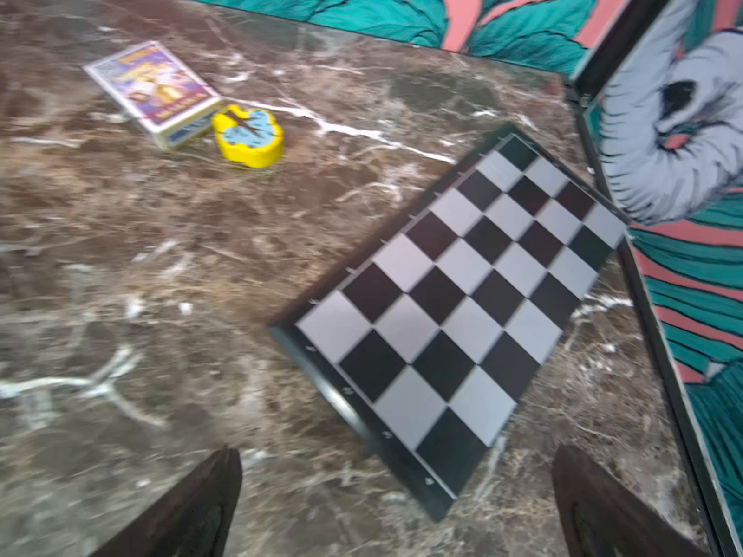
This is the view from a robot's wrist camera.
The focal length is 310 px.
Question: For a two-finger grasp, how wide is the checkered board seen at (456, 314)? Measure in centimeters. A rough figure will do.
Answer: Around 14 cm

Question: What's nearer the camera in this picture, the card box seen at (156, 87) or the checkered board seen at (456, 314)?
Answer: The checkered board

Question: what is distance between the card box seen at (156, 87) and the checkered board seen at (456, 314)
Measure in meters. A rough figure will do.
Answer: Around 0.29 m

